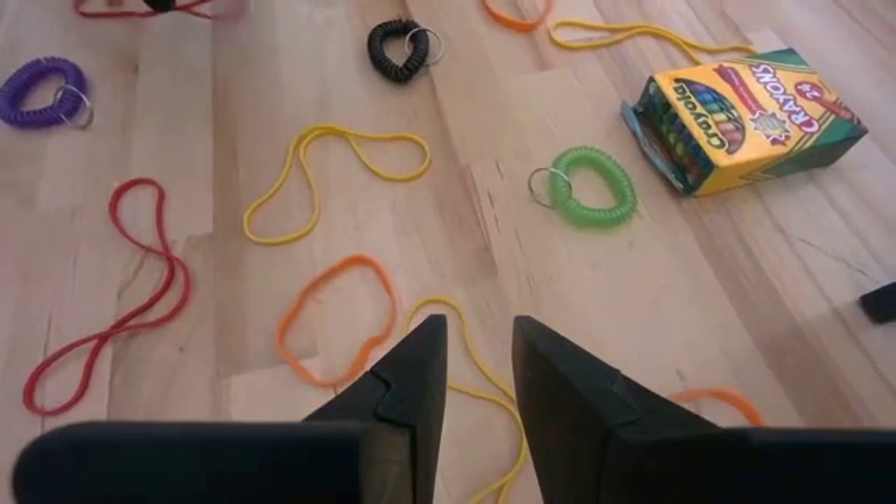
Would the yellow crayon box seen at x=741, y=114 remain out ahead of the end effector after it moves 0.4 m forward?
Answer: no
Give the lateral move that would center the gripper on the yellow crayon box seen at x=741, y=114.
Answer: 155 mm right
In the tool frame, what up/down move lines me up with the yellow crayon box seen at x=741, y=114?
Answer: 41 mm up
